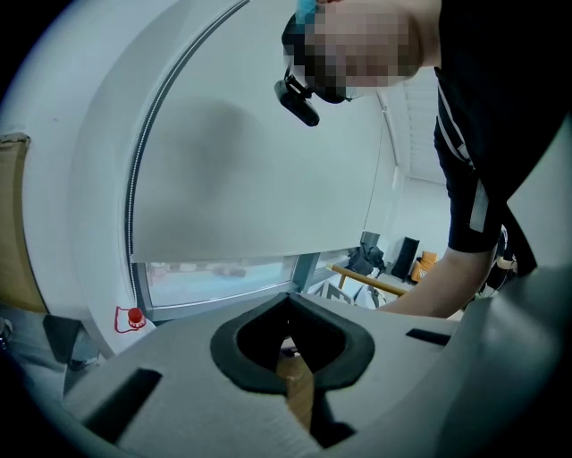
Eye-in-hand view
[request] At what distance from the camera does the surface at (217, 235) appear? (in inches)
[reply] about 15.1 inches
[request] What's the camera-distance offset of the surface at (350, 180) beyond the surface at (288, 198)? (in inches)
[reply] about 13.7 inches
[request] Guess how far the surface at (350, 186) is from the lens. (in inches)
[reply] about 35.4 inches
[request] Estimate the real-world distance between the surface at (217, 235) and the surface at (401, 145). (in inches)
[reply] about 134.7 inches
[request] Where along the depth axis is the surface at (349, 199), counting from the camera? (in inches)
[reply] about 36.9 inches
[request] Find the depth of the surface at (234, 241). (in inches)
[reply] about 16.7 inches
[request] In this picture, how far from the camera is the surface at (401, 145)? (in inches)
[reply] about 76.6 inches
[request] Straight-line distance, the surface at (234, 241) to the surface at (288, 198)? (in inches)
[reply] about 10.5 inches
